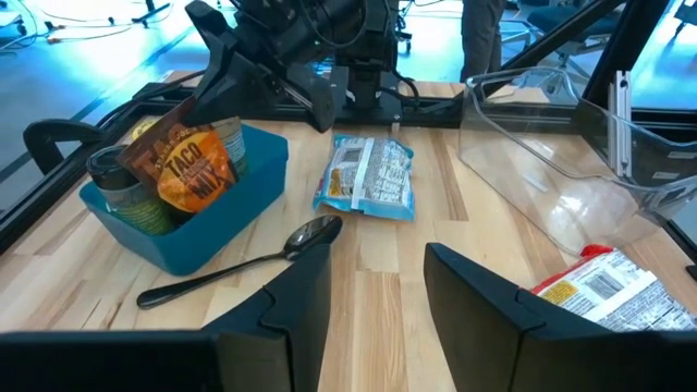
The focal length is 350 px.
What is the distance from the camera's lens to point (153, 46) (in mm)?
3203

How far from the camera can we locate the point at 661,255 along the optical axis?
0.38m

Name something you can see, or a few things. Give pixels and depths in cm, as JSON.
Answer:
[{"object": "dark-lidded jar", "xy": [118, 187], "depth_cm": 30.5}]

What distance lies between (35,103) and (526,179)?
3.09m

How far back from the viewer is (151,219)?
341 millimetres

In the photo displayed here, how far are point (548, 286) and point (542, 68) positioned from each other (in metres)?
0.35

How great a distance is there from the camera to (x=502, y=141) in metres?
0.42

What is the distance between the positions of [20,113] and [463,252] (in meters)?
2.98

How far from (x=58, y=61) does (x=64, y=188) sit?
3.41 meters

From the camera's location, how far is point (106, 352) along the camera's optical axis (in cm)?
3.4

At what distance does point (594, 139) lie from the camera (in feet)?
1.77

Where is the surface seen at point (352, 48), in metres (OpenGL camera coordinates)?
(0.002, 0.211, -0.492)

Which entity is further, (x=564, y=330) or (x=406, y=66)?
(x=406, y=66)

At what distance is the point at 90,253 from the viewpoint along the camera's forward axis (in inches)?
14.23

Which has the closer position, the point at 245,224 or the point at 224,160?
the point at 224,160

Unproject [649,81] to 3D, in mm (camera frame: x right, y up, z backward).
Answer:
(2408, 956, -2813)

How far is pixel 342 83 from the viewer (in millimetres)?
585
